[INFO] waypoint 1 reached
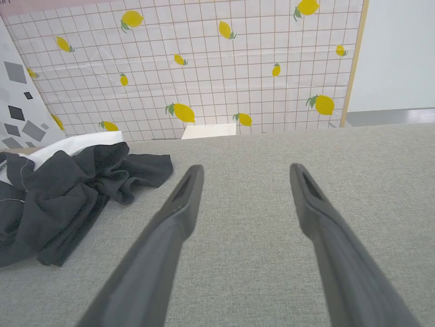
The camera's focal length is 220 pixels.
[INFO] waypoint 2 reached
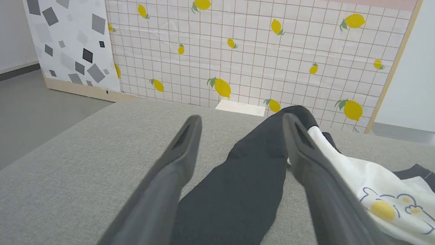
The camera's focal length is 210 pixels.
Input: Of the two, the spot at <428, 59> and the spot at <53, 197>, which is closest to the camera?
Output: spot at <53, 197>
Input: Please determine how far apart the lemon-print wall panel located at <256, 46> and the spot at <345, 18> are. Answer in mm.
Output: 346
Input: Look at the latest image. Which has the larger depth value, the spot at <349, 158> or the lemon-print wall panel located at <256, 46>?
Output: lemon-print wall panel located at <256, 46>
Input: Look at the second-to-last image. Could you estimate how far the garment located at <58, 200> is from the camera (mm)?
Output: 252
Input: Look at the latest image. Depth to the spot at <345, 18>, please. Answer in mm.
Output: 701
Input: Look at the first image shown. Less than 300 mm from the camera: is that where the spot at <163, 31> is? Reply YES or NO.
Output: NO
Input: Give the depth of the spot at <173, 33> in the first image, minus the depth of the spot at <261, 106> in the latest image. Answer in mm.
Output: -207
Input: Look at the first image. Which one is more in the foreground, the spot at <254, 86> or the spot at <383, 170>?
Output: spot at <383, 170>
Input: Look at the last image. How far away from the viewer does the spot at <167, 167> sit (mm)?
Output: 81
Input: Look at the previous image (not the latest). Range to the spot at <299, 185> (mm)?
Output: 103
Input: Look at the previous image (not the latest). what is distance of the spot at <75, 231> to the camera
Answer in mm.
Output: 266
